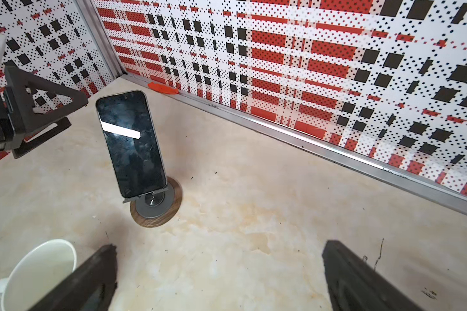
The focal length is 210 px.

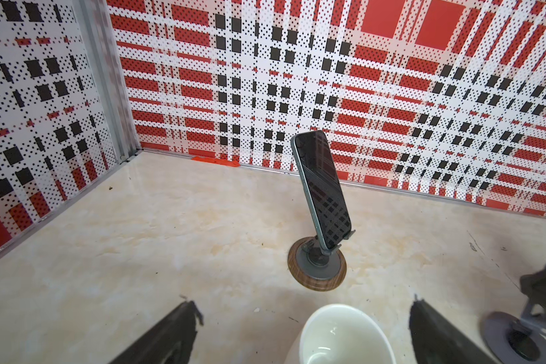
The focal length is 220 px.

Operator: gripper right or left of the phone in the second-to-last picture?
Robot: right
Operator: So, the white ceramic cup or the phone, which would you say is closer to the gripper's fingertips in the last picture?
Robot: the white ceramic cup
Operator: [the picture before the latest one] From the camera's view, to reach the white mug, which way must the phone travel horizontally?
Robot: left
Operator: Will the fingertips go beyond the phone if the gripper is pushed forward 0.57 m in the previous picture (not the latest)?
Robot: yes
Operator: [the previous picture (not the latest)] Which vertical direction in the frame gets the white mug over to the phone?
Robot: up
